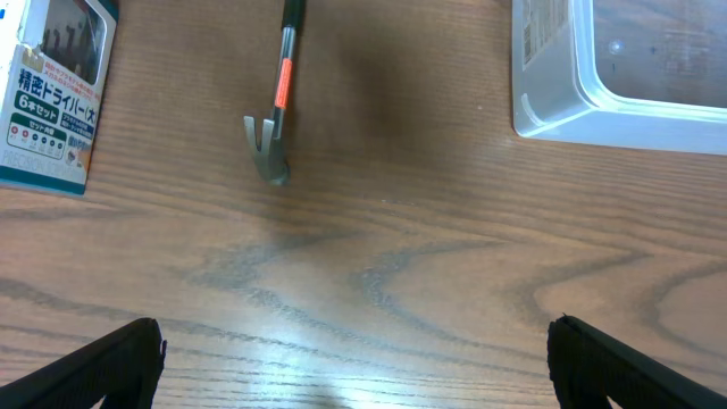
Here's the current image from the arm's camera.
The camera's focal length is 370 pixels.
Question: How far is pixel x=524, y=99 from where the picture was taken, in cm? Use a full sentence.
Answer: Pixel x=524, y=99 lies at roughly 25.7 centimetres from the camera.

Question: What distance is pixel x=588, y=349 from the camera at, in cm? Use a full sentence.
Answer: The distance from the camera to pixel x=588, y=349 is 7.6 centimetres.

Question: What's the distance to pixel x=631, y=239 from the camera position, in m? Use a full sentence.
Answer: The camera sees pixel x=631, y=239 at a depth of 0.275 metres.

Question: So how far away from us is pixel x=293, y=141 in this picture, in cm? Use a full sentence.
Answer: In this image, the depth of pixel x=293, y=141 is roughly 25.8 centimetres.

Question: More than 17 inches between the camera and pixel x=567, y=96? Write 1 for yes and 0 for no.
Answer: 0

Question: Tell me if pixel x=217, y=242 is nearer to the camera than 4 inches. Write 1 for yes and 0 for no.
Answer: 0

